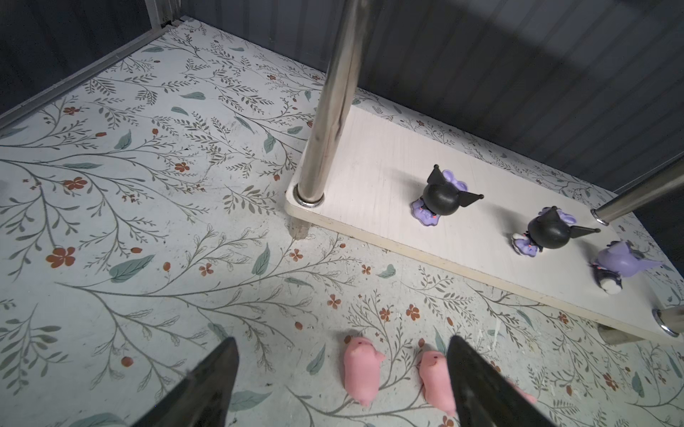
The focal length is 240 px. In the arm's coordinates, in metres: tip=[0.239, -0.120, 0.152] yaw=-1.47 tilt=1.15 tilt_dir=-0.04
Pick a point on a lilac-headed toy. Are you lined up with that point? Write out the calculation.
Lilac-headed toy: at (621, 261)
Spot straight below the gripper: (288, 386)
Error right in the picture ≈ 0.363 m
Error up in the picture ≈ 0.112 m
Picture right, in the arm's axes = (cos(yaw), sin(yaw)) = (cos(-1.47), sin(-1.47)) = (0.101, -0.995)
Picture up, in the arm's axes = (-sin(yaw), cos(yaw)) = (0.995, 0.101)
Move = error right × picture right + error up × picture up = 0.363 × (0.101, -0.995) + 0.112 × (0.995, 0.101) = (0.148, -0.350) m
Goal = tip + move = (0.239, -0.120) + (0.148, -0.350) = (0.387, -0.470) m
Distance to move = √(0.148² + (-0.350)²) = 0.380 m
Lined up (within 0.02 m)? 0.380 ≥ 0.02, so no
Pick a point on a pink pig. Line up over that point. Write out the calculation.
Pink pig: at (364, 358)
Spot straight below the gripper: (288, 386)
Error right in the picture ≈ 0.059 m
Error up in the picture ≈ 0.017 m
Picture right, in the arm's axes = (cos(yaw), sin(yaw)) = (cos(-1.47), sin(-1.47)) = (0.101, -0.995)
Picture up, in the arm's axes = (-sin(yaw), cos(yaw)) = (0.995, 0.101)
Move = error right × picture right + error up × picture up = 0.059 × (0.101, -0.995) + 0.017 × (0.995, 0.101) = (0.023, -0.057) m
Goal = tip + move = (0.239, -0.120) + (0.023, -0.057) = (0.262, -0.177) m
Distance to move = √(0.023² + (-0.057)²) = 0.061 m
Lined up before the move (within 0.02 m)? 0.061 ≥ 0.02, so no
